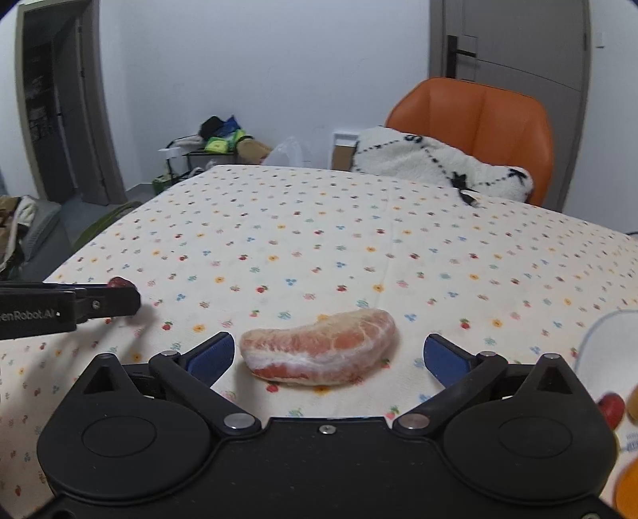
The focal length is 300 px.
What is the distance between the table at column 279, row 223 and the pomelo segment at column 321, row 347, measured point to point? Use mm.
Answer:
168 mm.
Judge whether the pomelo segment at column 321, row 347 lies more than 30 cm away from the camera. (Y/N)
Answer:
N.
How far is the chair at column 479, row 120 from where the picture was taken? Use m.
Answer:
0.662 m.
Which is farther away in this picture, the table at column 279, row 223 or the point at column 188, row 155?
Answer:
The point at column 188, row 155.
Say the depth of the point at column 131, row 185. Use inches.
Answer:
87.1 in.
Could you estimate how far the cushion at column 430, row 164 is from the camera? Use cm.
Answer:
64.9 cm.
